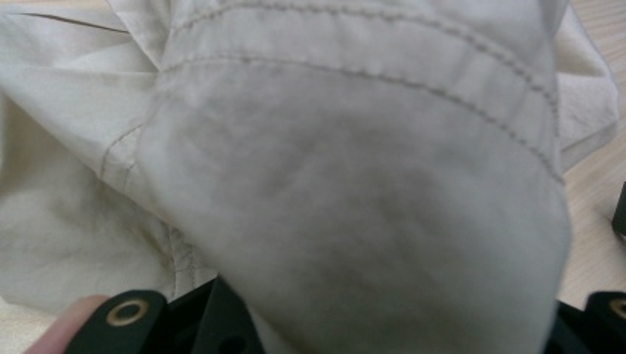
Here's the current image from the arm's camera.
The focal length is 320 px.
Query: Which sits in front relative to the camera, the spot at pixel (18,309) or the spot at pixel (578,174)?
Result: the spot at pixel (18,309)
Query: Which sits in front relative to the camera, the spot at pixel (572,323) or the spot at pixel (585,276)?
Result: the spot at pixel (572,323)
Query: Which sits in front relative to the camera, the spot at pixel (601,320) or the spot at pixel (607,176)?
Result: the spot at pixel (601,320)
